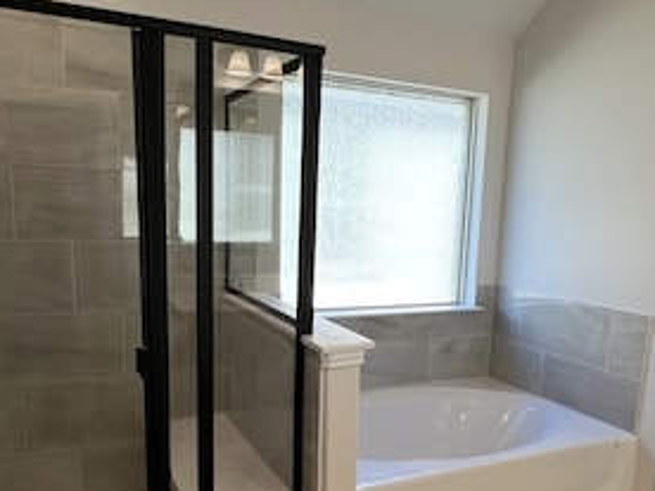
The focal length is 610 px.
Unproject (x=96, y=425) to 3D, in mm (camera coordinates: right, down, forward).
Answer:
(-996, 802, 2631)

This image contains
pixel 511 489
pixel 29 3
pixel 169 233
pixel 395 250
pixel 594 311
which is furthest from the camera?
pixel 395 250

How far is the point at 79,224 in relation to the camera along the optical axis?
259cm

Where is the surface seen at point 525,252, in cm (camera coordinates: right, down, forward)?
(105, 6, 317)

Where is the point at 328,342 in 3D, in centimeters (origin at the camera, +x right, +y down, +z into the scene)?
(1, 30, 179)

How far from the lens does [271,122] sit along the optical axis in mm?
2100

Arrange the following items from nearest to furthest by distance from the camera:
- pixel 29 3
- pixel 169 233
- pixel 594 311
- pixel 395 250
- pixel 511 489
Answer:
1. pixel 29 3
2. pixel 169 233
3. pixel 511 489
4. pixel 594 311
5. pixel 395 250

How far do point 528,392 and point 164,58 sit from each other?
238 cm

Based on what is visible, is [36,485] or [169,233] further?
[36,485]

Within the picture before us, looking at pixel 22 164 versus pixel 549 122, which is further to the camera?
pixel 549 122

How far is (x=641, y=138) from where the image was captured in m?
2.57

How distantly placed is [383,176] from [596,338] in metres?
1.33

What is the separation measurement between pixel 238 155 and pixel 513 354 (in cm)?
194

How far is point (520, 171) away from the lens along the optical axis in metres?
3.23

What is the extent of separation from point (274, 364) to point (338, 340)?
35 centimetres

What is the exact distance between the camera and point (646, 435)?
2.48 m

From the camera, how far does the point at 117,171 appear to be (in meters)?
2.62

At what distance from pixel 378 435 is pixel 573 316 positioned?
3.64 feet

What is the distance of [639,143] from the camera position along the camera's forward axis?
2578mm

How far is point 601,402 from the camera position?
269cm

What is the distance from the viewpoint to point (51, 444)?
2575mm

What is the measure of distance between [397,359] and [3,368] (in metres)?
1.83

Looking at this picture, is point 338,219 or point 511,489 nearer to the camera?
point 511,489
